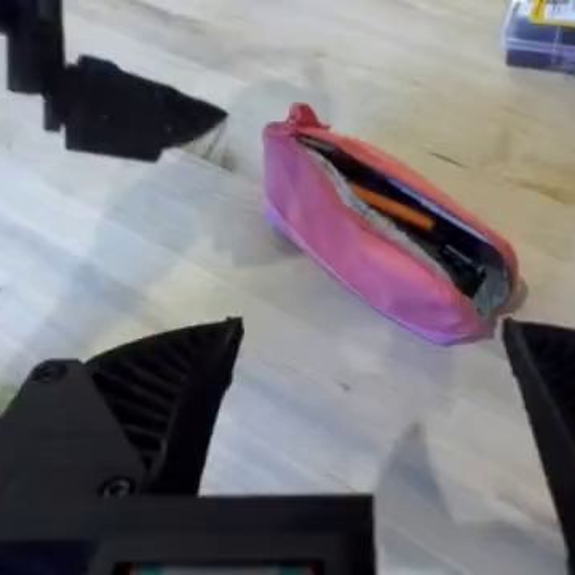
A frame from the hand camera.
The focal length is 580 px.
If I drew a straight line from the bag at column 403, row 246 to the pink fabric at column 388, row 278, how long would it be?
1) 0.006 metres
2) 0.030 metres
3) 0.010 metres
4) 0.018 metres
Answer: 2)
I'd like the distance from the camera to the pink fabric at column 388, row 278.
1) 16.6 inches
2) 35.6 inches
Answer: 1)
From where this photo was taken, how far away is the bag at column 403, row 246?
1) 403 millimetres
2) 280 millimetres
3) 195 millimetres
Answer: 1)
